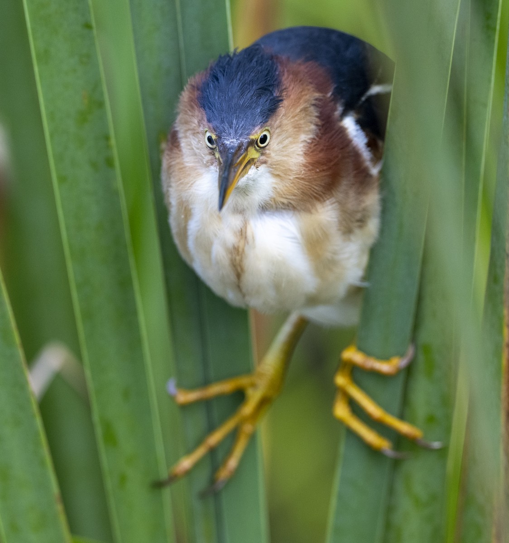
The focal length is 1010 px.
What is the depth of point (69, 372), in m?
0.456
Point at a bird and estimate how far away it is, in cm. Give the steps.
Location: (283, 209)
Edges: (218, 489), (286, 30)
Size in the image = sqrt((286 - 218)^2 + (489 - 30)^2) = 464 px
Real size ≈ 17.5 cm
Distance from the camera = focal length * real size / size in the image = 1010 * 17.5 / 464 = 38.1 cm
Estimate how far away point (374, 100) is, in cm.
41.2
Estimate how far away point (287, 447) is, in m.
0.515
